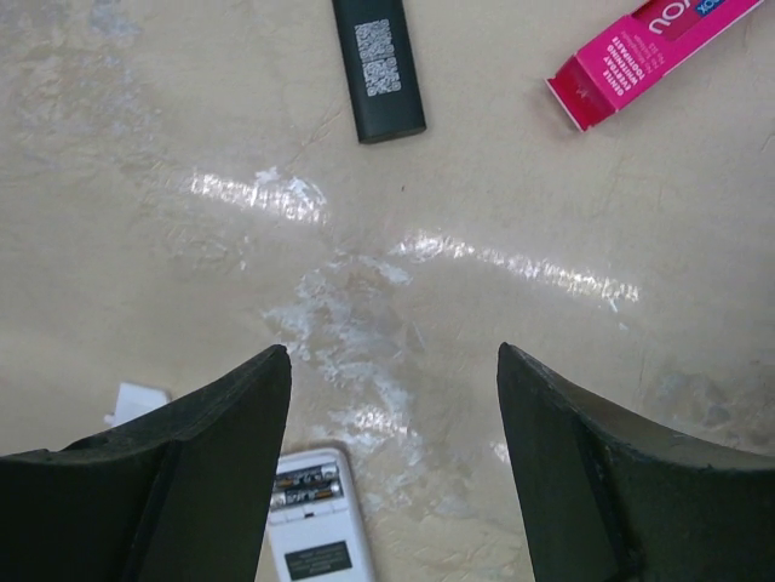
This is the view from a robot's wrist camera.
In gripper-forward terms, how far away is the black remote at [380, 72] from the tips? Tell me briefly.
Estimated 183 mm.
Need depth of the small white remote at [316, 526] from the camera. Tell me briefly.
Maybe 272 mm.
How far off is the black label at [329, 558] from the hand's fingertips? Tell me briefly.
The black label at [329, 558] is 182 mm away.
Test item: indicate whether the small white remote at [316, 526] is located left or right of the gripper. Tell me briefly.
Easy: left.
